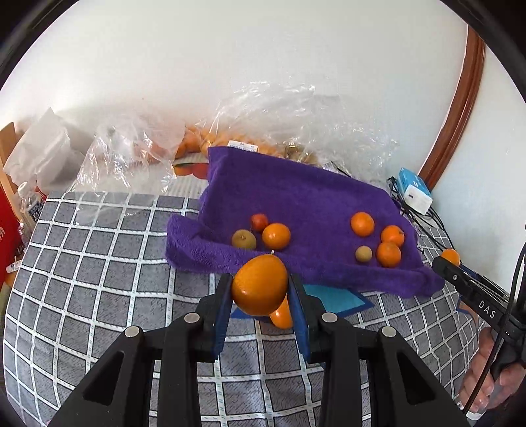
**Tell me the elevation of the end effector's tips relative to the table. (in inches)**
2.9

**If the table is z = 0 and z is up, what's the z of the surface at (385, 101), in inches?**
8.1

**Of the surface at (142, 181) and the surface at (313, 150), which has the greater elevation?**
surface at (313, 150)

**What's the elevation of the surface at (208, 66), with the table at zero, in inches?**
6.6

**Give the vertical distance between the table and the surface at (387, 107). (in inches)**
7.6

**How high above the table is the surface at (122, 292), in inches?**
0.0

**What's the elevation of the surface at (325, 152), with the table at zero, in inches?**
1.9

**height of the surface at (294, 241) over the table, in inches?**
0.0

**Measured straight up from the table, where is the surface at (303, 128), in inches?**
2.7

